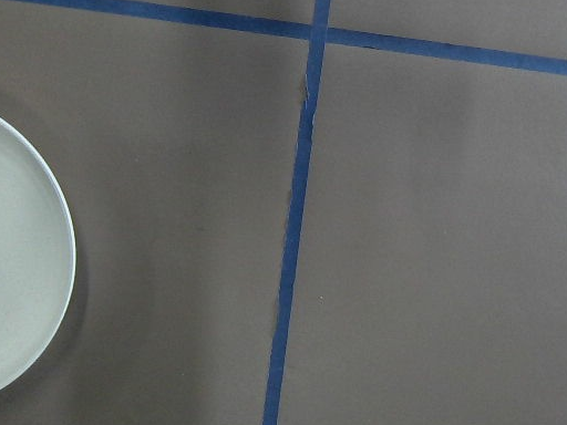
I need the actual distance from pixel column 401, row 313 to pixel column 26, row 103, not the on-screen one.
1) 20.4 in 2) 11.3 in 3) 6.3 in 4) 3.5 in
2
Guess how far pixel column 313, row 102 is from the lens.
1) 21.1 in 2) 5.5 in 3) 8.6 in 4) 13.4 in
4
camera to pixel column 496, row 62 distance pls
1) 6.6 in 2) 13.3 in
2
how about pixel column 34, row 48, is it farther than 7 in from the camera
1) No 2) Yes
2
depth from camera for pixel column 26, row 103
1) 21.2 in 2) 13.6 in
2
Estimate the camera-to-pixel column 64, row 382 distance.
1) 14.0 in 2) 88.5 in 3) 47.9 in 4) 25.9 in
1
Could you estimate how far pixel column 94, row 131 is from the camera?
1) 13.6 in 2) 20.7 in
1
